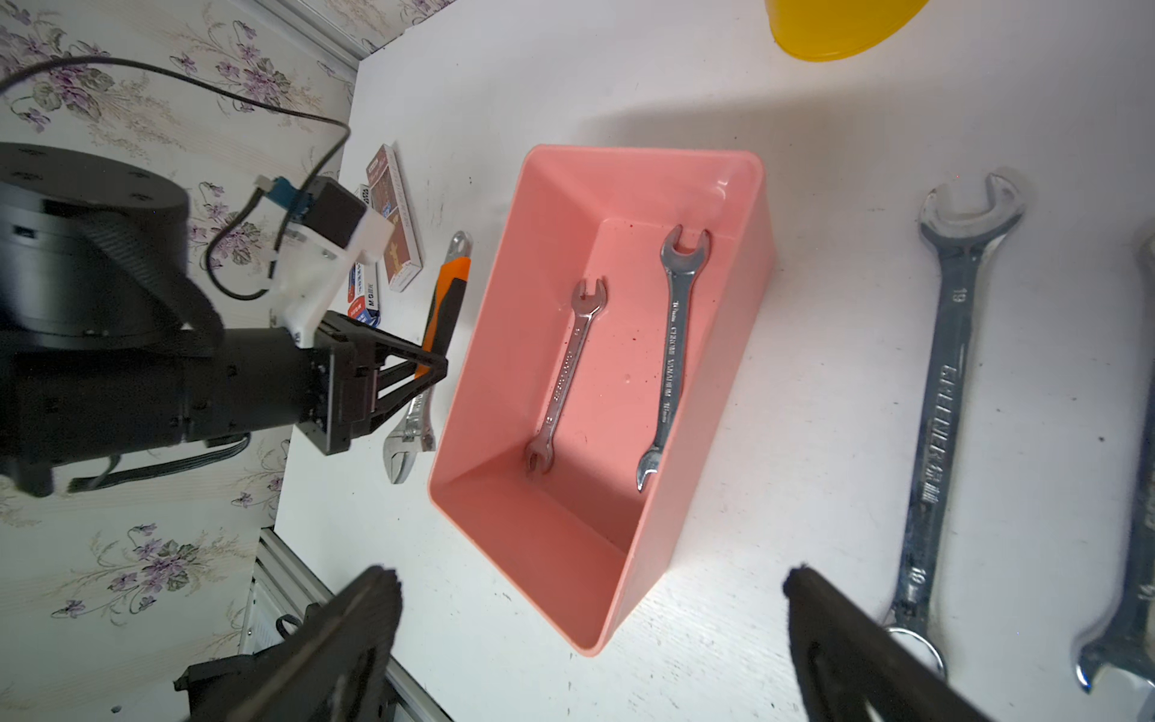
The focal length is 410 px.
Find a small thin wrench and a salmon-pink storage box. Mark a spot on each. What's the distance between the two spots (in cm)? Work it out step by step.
Small thin wrench: pixel (587, 304), depth ≈ 32.0 cm
Salmon-pink storage box: pixel (579, 537), depth ≈ 28.6 cm
Gap across the image ≈ 15.8 cm
Depth gap = 32.0 - 28.6 = 3.4 cm
Distance = √(gap across the image² + depth gap²) = √(15.8² + 3.4²) = 16.2 cm
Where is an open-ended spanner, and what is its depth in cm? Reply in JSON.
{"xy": [964, 239], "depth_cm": 19.4}
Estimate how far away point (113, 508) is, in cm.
51.6
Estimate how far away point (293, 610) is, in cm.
53.8
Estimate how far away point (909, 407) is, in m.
0.202
